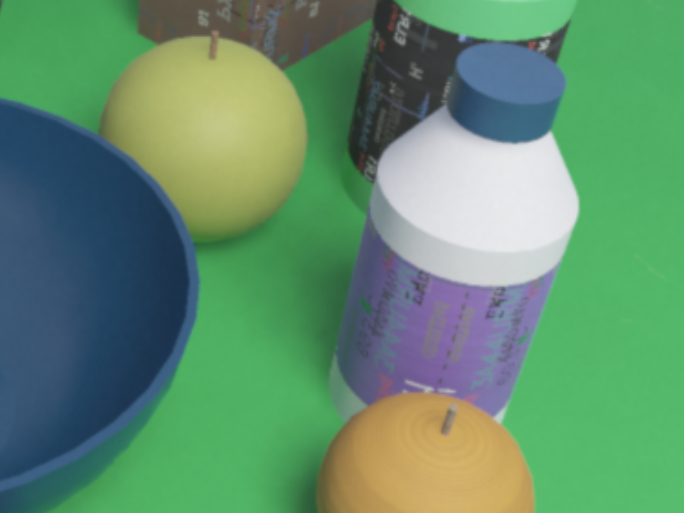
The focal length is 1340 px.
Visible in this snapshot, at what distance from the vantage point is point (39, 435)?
0.409 m

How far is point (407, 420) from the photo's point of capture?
1.228ft

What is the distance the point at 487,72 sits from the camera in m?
0.376

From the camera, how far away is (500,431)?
15.04 inches

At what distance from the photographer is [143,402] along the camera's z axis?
13.65 inches

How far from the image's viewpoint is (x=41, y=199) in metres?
0.445
